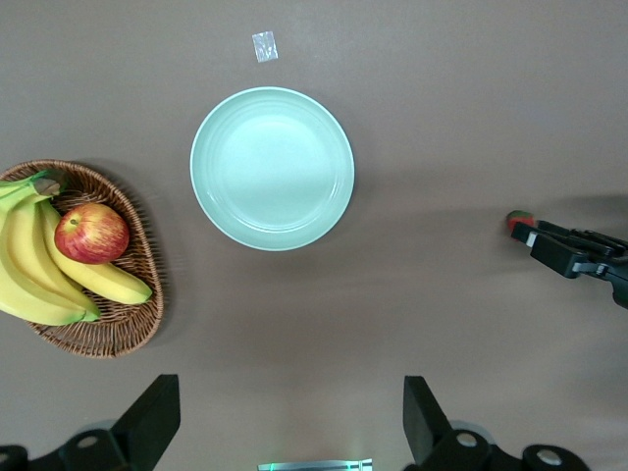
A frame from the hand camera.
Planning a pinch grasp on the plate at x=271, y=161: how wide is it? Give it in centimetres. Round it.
approximately 20 cm
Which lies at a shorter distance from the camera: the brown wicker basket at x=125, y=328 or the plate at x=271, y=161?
the plate
